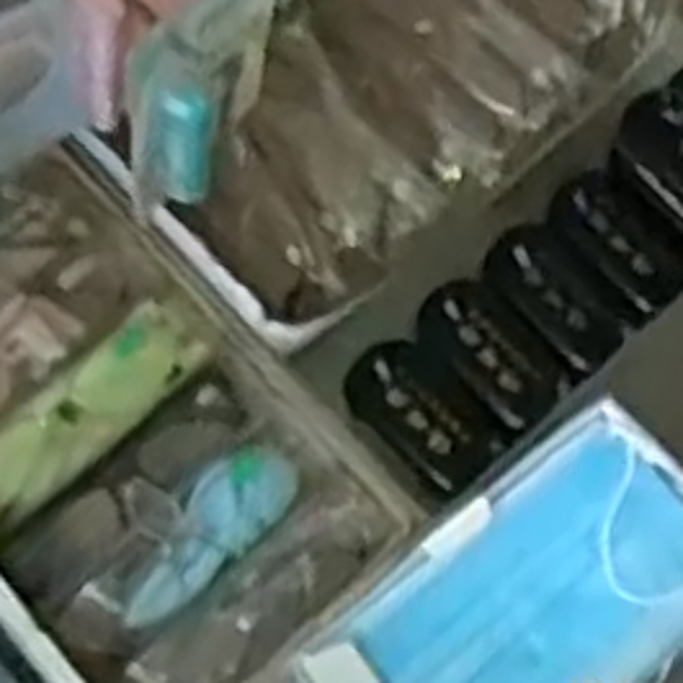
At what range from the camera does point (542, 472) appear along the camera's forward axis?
69.2 centimetres

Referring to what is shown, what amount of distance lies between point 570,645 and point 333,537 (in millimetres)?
124

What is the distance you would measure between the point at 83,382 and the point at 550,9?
318 millimetres

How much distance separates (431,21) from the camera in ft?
2.654

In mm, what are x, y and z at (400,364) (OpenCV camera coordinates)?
(28, 11, 735)

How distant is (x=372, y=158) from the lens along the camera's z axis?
0.773 meters

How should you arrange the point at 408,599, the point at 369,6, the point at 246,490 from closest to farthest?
the point at 408,599 < the point at 246,490 < the point at 369,6

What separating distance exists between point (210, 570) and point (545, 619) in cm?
16.0

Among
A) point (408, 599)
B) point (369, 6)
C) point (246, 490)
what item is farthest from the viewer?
point (369, 6)

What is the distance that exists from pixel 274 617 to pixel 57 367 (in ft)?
0.548

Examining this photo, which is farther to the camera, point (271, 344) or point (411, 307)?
point (411, 307)

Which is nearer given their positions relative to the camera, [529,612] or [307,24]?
[529,612]

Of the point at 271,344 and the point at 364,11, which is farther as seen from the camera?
the point at 364,11

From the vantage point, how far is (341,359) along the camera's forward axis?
780 millimetres

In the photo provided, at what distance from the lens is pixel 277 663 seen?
0.683 m

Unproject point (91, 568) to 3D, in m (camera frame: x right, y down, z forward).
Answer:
(-0.114, 0.103, 0.731)

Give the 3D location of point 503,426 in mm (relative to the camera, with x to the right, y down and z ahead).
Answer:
(78, 40, 737)

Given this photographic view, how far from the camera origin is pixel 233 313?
0.713m

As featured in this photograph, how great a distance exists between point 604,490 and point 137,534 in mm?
214

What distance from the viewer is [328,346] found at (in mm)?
785

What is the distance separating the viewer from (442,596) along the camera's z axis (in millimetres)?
667

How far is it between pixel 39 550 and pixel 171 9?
27.2 cm

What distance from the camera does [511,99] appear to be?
2.599 ft
